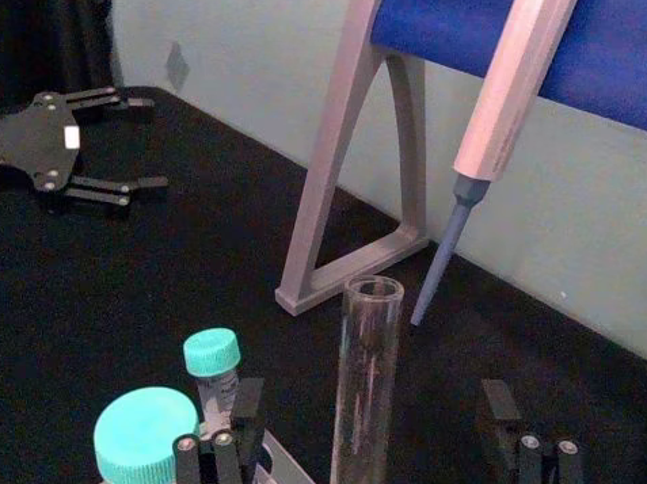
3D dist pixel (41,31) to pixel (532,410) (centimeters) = 92
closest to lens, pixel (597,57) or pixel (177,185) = pixel (597,57)
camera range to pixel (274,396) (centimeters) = 35
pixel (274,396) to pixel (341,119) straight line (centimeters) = 19
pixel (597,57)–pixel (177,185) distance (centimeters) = 45
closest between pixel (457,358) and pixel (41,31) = pixel (457,358)
